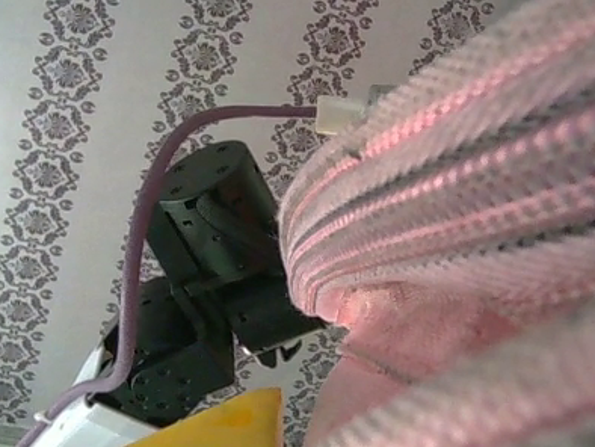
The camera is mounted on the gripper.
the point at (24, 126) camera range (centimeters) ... 64.2
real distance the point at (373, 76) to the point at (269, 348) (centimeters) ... 42.7
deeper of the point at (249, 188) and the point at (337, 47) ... point at (337, 47)
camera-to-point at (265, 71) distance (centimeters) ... 66.4
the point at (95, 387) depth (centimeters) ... 35.5
